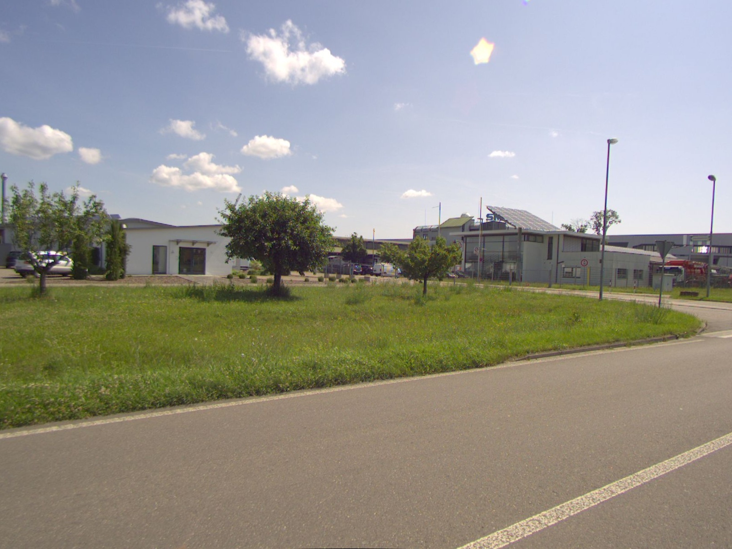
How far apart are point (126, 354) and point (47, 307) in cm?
565

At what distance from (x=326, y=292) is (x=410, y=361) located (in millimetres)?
13281

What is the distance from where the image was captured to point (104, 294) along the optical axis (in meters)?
14.5

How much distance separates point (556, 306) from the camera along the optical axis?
1961 cm

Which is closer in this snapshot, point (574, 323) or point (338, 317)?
point (574, 323)

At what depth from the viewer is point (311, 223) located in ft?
57.6

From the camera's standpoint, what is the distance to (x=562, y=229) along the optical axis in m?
59.5

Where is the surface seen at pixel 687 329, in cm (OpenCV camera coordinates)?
(971, 160, 1390)

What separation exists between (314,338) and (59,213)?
29.2ft

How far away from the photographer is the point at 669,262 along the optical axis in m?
59.0

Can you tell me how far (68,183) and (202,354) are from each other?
8699 mm

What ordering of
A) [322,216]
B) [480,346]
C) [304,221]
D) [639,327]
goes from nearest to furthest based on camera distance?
[480,346] < [639,327] < [304,221] < [322,216]

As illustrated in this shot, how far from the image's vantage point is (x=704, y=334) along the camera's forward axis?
42.9ft

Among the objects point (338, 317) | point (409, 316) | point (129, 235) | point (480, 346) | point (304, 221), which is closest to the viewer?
point (480, 346)

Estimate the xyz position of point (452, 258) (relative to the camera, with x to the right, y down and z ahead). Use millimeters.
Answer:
(4209, -751, 22109)

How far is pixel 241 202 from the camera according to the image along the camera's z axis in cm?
1707

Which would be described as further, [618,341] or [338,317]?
[338,317]

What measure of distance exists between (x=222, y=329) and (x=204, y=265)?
3075 centimetres

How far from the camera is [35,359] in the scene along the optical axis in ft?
23.2

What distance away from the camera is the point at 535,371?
7233 mm

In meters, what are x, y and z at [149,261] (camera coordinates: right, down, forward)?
(-18.02, -1.02, 36.88)

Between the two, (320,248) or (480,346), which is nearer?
(480,346)

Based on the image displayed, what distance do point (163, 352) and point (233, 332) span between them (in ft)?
11.8
